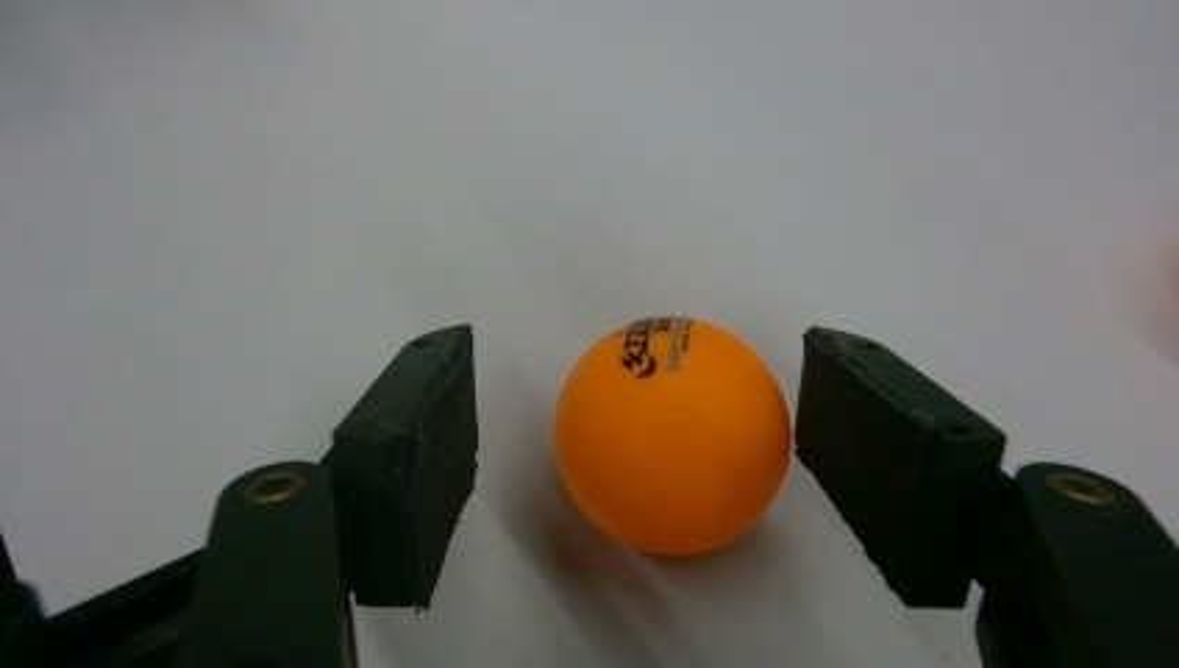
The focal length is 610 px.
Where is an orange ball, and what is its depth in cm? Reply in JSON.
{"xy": [674, 413], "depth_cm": 8.8}
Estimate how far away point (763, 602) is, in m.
0.111
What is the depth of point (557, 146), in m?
0.160
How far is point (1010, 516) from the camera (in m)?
0.064
